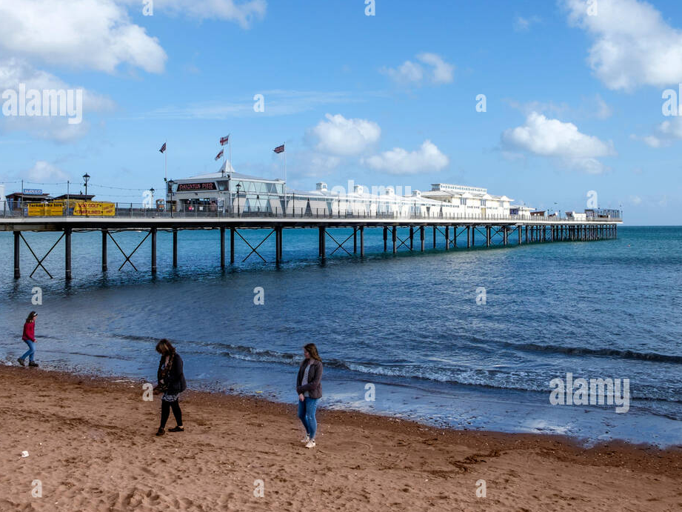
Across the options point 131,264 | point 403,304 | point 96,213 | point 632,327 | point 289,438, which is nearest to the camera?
point 289,438

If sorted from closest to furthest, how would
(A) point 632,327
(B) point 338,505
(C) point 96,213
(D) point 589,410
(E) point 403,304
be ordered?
(B) point 338,505 → (D) point 589,410 → (A) point 632,327 → (E) point 403,304 → (C) point 96,213

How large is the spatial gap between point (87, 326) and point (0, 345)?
4099 millimetres

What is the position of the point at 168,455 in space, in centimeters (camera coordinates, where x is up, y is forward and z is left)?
(-300, 933, 260)

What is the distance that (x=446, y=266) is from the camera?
56.8 m

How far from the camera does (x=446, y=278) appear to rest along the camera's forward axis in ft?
148

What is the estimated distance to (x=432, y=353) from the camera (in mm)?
20078

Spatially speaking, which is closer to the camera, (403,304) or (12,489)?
(12,489)

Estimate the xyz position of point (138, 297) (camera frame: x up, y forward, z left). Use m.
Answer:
(-2.23, 33.26, 10.96)

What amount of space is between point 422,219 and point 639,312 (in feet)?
140

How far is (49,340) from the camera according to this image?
2201cm

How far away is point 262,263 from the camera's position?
5978 centimetres

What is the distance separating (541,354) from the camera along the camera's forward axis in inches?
791

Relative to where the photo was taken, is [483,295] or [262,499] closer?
[262,499]

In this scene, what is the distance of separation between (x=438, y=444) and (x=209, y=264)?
5111 cm

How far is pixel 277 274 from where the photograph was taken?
47.4 metres

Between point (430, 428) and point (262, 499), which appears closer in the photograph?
point (262, 499)

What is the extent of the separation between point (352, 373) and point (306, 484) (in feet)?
30.9

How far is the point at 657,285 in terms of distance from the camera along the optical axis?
1602 inches

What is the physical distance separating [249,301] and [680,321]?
2074 centimetres

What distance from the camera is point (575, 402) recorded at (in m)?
14.3

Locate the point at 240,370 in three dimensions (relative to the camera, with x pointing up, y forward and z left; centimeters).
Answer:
(-329, 1769, 290)

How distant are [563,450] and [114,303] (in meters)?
25.3
